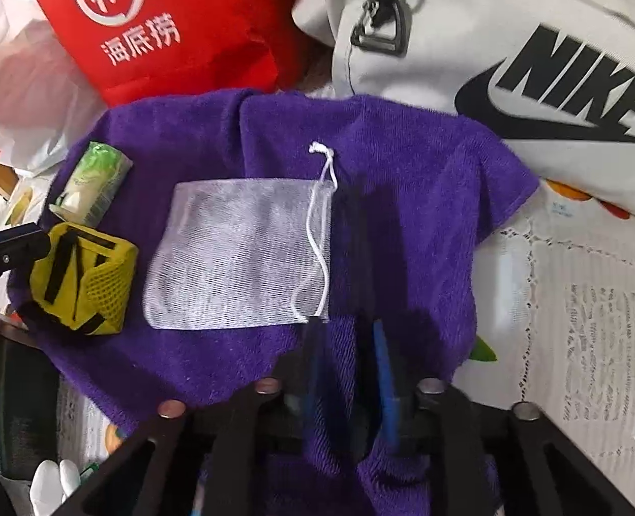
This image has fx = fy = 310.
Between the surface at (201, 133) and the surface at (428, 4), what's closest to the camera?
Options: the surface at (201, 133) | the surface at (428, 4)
the surface at (428, 4)
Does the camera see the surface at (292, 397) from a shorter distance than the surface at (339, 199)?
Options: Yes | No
Yes
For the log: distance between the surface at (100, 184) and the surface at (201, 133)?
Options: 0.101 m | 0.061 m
0.101 m
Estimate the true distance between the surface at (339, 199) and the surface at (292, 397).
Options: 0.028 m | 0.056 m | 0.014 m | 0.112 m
0.112 m
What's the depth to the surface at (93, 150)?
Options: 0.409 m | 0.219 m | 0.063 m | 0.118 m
0.219 m
